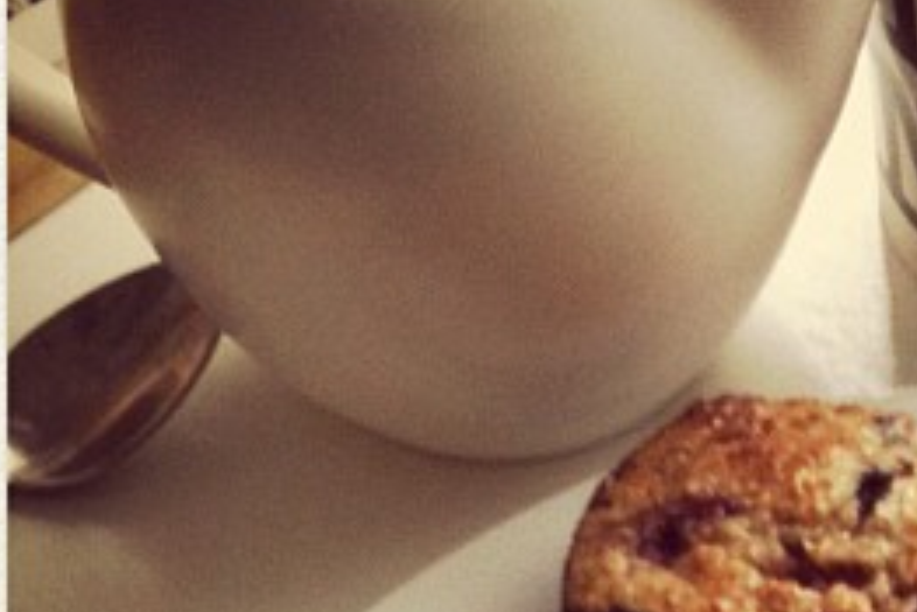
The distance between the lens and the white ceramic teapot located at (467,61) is 25 inches.
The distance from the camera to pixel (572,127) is 25 inches.
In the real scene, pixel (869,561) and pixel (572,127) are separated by 3 inches, point to point.
